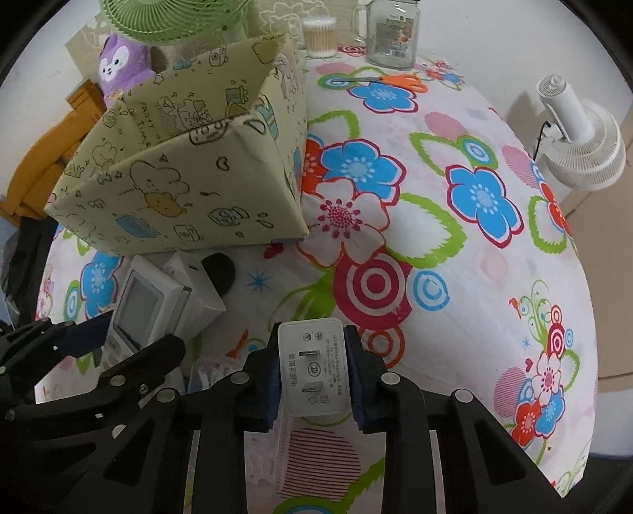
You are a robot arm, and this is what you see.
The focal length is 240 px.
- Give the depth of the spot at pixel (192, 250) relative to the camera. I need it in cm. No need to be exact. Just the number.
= 17
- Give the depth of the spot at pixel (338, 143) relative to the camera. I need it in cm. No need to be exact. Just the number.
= 20
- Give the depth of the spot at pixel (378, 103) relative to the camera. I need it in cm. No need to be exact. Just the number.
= 22
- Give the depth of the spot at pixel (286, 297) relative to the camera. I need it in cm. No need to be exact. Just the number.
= 15
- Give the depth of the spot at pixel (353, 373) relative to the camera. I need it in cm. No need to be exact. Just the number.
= 8
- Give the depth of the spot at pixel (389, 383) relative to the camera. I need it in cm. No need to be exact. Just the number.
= 7
